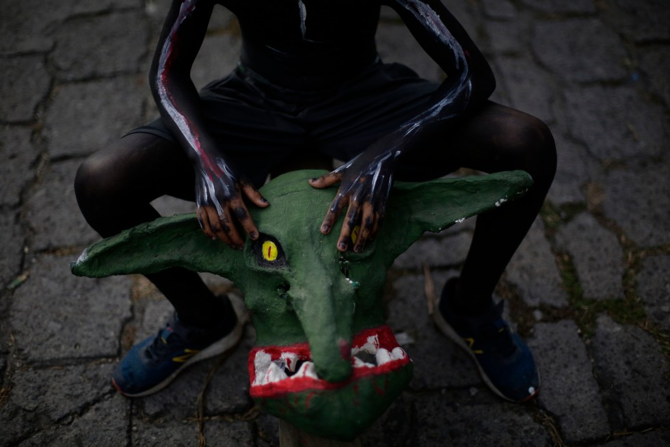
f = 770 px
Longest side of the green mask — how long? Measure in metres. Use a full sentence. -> The object referred to as the green mask is roughly 0.59 m long.
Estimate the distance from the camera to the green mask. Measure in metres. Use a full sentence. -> Measured from the camera, the green mask is 0.94 m away.
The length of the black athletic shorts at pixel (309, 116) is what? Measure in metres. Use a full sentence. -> The true length of the black athletic shorts at pixel (309, 116), not its pixel size, is 0.46 m.
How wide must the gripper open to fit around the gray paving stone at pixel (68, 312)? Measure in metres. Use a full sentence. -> The width of the gray paving stone at pixel (68, 312) is 0.22 m.
